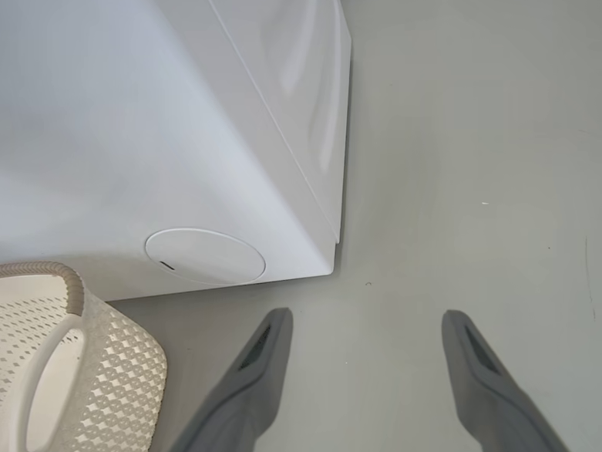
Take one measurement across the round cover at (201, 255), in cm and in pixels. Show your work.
Actual size ≈ 10.3 cm
Edge pixels: (144, 243), (264, 269)
Size in pixels = √((264 - 144)² + (269 - 243)²) = 123 px
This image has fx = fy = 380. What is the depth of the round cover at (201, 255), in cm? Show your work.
Distance = focal length × actual size / size in pixels = 380 × 10.3 / 123 = 31.8 cm
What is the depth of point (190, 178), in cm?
24.9
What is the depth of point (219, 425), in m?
0.07
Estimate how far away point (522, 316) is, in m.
0.31
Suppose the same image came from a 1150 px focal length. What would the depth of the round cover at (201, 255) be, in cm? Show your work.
Distance = focal length × actual size / size in pixels = 1150 × 10.3 / 123 = 96.3 cm
